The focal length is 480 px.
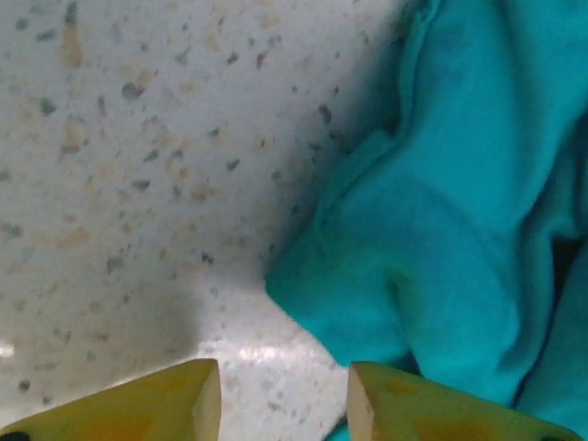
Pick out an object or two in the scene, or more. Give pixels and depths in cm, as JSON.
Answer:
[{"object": "teal t-shirt", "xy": [474, 199], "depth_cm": 10.8}]

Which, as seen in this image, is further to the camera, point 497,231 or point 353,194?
point 497,231

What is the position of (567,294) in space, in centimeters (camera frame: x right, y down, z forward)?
(6.5, 1.8, 11.6)

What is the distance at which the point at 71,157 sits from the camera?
76 millimetres

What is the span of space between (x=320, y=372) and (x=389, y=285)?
0.096ft

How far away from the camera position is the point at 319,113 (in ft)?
0.30

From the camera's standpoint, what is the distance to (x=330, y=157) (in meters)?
0.10

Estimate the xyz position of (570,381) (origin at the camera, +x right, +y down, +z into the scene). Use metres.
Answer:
(0.063, 0.037, 0.113)

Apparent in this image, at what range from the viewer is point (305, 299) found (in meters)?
0.10

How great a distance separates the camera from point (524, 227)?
0.383 ft

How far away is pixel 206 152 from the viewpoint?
85 mm

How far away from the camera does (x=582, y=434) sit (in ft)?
0.37

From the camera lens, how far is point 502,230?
0.376 feet

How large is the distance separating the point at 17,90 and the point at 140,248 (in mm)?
33

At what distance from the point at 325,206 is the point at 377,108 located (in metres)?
0.02

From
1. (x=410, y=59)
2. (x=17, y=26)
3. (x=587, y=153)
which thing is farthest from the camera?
(x=587, y=153)

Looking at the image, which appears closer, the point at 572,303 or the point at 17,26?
the point at 17,26
